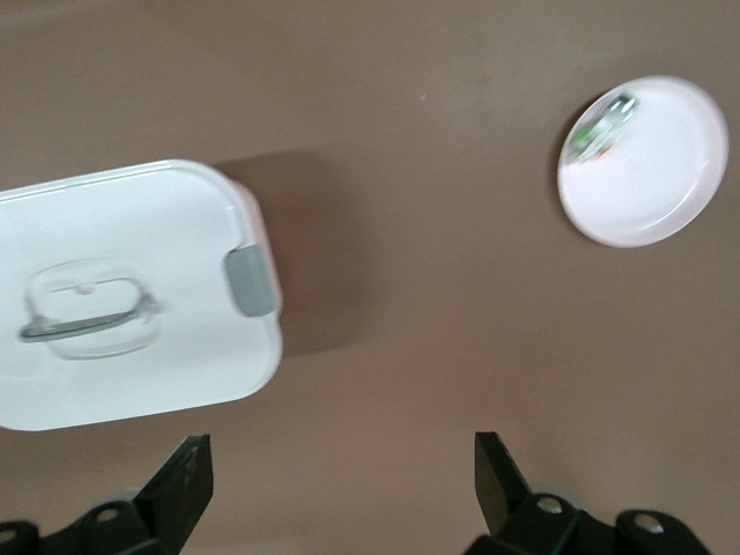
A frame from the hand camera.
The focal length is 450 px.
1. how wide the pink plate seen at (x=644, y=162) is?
20.2 cm
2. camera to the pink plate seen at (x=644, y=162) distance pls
51.9 cm
